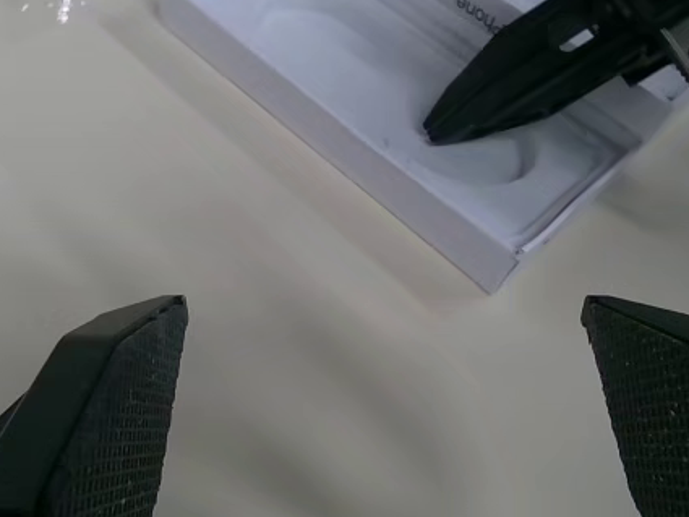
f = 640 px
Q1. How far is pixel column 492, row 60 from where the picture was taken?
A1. The camera is 22.4 cm from pixel column 492, row 60.

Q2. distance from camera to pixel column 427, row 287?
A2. I'd estimate 20.2 cm.

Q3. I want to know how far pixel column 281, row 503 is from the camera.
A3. It's roughly 14.8 cm from the lens.

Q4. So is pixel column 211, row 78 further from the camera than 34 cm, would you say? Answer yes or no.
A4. No.

